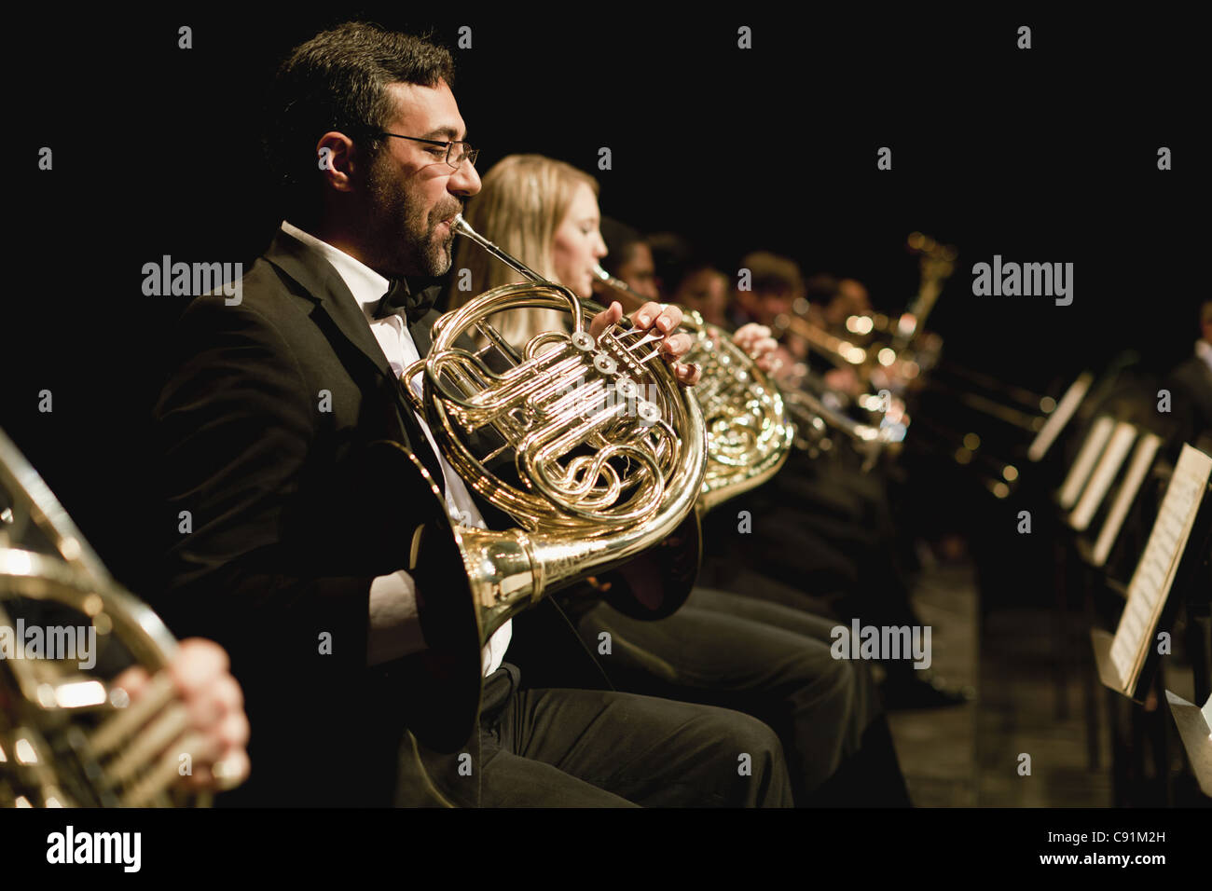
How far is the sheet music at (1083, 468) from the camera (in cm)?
349.2
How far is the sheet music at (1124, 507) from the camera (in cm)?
263.1
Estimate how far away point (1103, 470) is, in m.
3.04
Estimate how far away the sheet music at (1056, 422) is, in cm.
393.9
